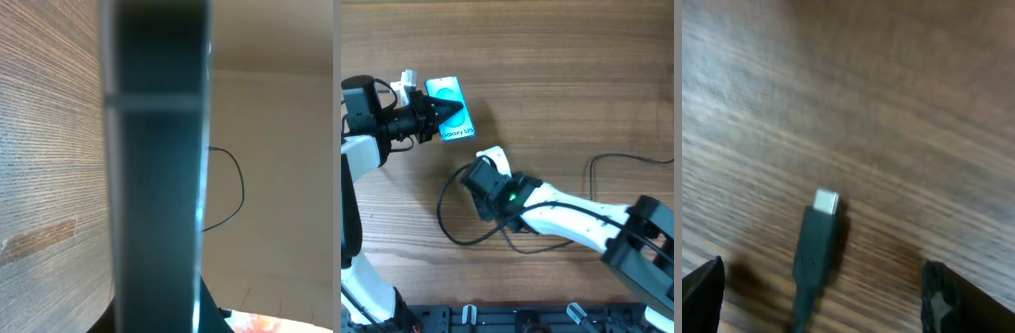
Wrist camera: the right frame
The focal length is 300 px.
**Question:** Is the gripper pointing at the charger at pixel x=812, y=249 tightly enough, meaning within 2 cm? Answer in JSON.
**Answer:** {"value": true}

